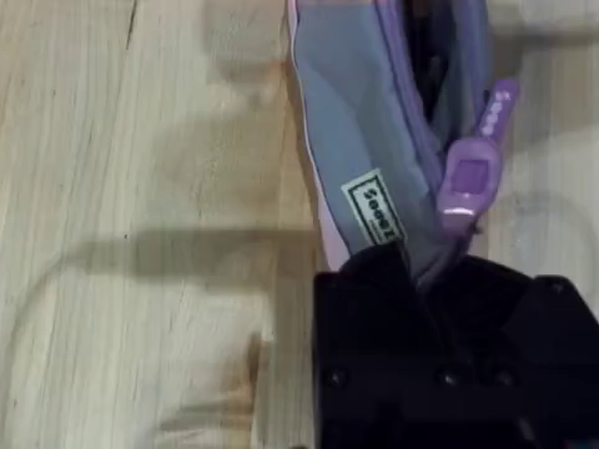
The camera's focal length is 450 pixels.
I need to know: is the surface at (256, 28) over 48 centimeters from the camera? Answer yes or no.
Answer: No.
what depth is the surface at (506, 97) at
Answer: 16.7 centimeters.
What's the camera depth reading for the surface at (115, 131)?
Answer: 24.8 centimeters.
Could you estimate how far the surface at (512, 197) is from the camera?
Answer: 26.6 centimeters.
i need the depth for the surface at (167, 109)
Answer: 25.3 centimeters.
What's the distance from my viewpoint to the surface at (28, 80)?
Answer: 24.8 centimeters.
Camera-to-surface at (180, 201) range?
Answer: 24.6 centimeters.
